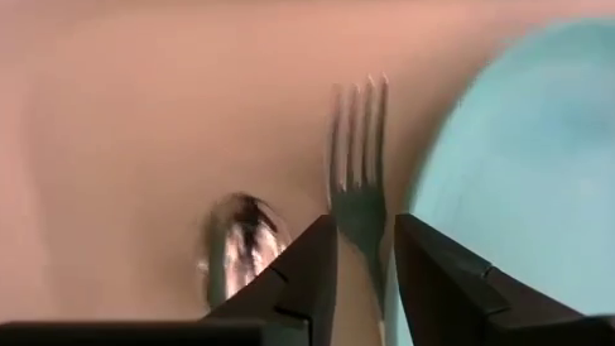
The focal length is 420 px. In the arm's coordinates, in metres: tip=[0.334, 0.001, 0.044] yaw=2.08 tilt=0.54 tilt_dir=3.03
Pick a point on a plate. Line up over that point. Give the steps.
Plate: at (567, 169)
Going straight down, the gripper lands at: (320, 226)
Error right in the picture ≈ 0.131 m
Error up in the picture ≈ 0.025 m
Picture right, in the arm's axes = (cos(yaw), sin(yaw)) = (cos(2.08), sin(2.08)) = (-0.487, 0.873)
Picture up, in the arm's axes = (-sin(yaw), cos(yaw)) = (-0.873, -0.487)
Move = error right * picture right + error up * picture up = 0.131 * (-0.487, 0.873) + 0.025 * (-0.873, -0.487) = (-0.086, 0.102) m
New position = tip + move = (0.334, 0.001) + (-0.086, 0.102) = (0.248, 0.103) m
Length of the move = sqrt((-0.086)^2 + 0.102^2) = 0.133 m
Lined up already (within 0.02 m)? 0.133 >= 0.02, so no
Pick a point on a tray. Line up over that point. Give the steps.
Tray: at (124, 92)
Going straight down, the gripper lands at: (320, 226)
Error right in the picture ≈ -0.068 m
Error up in the picture ≈ 0.045 m
Picture right, in the arm's axes = (cos(yaw), sin(yaw)) = (cos(2.08), sin(2.08)) = (-0.487, 0.873)
Picture up, in the arm's axes = (-sin(yaw), cos(yaw)) = (-0.873, -0.487)
Move = error right * picture right + error up * picture up = -0.068 * (-0.487, 0.873) + 0.045 * (-0.873, -0.487) = (-0.006, -0.081) m
New position = tip + move = (0.334, 0.001) + (-0.006, -0.081) = (0.328, -0.080) m
Length of the move = sqrt((-0.006)^2 + (-0.081)^2) = 0.081 m
Lined up already (within 0.02 m)? 0.081 >= 0.02, so no
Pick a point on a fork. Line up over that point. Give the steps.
Fork: at (358, 158)
Going straight down, the gripper lands at: (320, 226)
Error right in the picture ≈ 0.016 m
Error up in the picture ≈ 0.027 m
Picture right, in the arm's axes = (cos(yaw), sin(yaw)) = (cos(2.08), sin(2.08)) = (-0.487, 0.873)
Picture up, in the arm's axes = (-sin(yaw), cos(yaw)) = (-0.873, -0.487)
Move = error right * picture right + error up * picture up = 0.016 * (-0.487, 0.873) + 0.027 * (-0.873, -0.487) = (-0.031, 0.001) m
New position = tip + move = (0.334, 0.001) + (-0.031, 0.001) = (0.303, 0.002) m
Length of the move = sqrt((-0.031)^2 + 0.001^2) = 0.031 m
Lined up already (within 0.02 m)? 0.031 >= 0.02, so no
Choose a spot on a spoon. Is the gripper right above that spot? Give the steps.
Spoon: at (238, 251)
Going straight down, the gripper lands at: (320, 226)
Error right in the picture ≈ -0.031 m
Error up in the picture ≈ -0.007 m
Picture right, in the arm's axes = (cos(yaw), sin(yaw)) = (cos(2.08), sin(2.08)) = (-0.487, 0.873)
Picture up, in the arm's axes = (-sin(yaw), cos(yaw)) = (-0.873, -0.487)
Move = error right * picture right + error up * picture up = -0.031 * (-0.487, 0.873) + (-0.007) * (-0.873, -0.487) = (0.021, -0.024) m
New position = tip + move = (0.334, 0.001) + (0.021, -0.024) = (0.355, -0.023) m
Length of the move = sqrt(0.021^2 + (-0.024)^2) = 0.032 m
Lined up (within 0.02 m)? 0.032 >= 0.02, so no
